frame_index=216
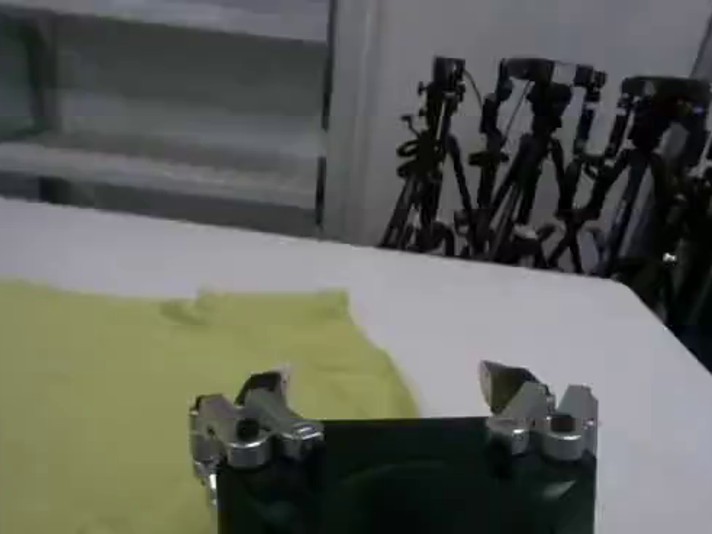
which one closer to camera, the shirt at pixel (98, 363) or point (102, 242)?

The shirt at pixel (98, 363)

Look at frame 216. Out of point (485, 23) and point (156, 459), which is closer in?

Point (156, 459)

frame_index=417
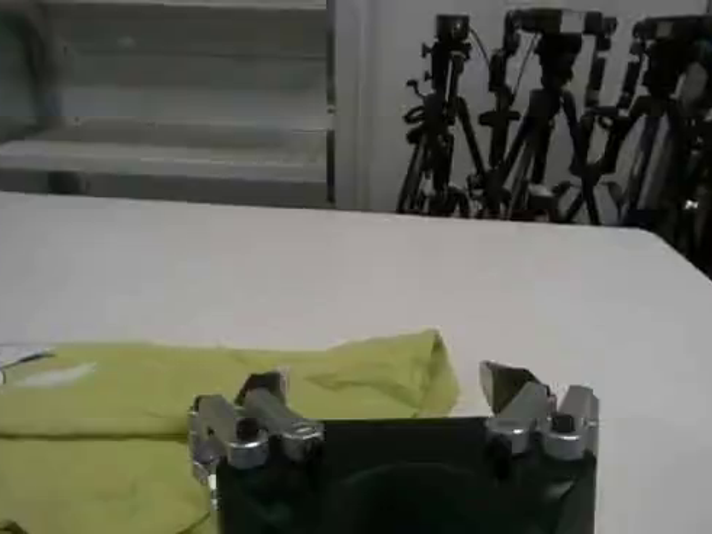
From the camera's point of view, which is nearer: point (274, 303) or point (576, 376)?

Point (576, 376)

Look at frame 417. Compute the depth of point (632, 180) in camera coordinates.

1.136 m

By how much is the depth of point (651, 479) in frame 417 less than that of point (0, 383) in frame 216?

0.081 m

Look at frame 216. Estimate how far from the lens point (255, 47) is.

1.383 m

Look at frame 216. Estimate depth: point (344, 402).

0.363 m

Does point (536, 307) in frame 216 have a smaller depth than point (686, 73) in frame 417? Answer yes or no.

Yes

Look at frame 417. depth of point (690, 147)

1.058 m

